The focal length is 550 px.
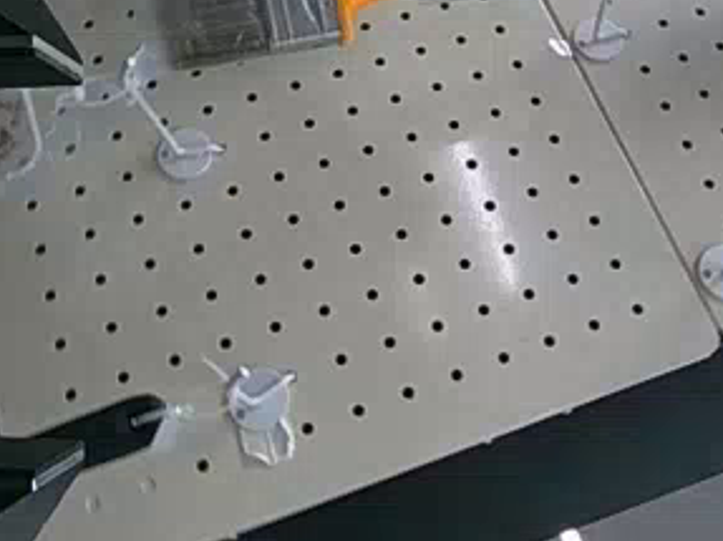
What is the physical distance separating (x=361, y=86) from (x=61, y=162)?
19.2 cm

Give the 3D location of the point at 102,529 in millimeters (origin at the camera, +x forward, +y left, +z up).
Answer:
(275, 133, -133)

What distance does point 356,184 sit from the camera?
33.3cm

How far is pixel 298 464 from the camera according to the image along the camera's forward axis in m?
0.29

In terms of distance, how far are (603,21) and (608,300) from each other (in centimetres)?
19.3

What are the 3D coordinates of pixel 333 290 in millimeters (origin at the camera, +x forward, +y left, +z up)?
(315, 16, -12)

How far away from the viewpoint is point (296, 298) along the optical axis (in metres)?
0.31

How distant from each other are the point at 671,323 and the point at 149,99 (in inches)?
13.55

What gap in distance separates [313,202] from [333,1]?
4.52 inches

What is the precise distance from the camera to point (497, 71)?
36.1 cm

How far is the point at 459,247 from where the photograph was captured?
0.33 metres

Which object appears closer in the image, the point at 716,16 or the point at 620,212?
the point at 620,212

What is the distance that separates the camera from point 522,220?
1.100 feet

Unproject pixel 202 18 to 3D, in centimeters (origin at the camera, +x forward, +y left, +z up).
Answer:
(24.5, 7.3, 11.6)

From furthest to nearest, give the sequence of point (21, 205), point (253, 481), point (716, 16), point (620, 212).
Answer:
point (716, 16) > point (620, 212) > point (21, 205) > point (253, 481)

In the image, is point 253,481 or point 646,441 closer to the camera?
point 253,481

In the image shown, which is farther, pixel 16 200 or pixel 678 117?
pixel 678 117

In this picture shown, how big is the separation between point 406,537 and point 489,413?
0.297 ft

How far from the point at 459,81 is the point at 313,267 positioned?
0.517 ft

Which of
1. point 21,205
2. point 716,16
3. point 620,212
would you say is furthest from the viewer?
point 716,16

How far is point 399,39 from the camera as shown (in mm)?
362

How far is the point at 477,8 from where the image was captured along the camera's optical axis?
0.37 meters

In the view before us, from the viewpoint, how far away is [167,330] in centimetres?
30.2
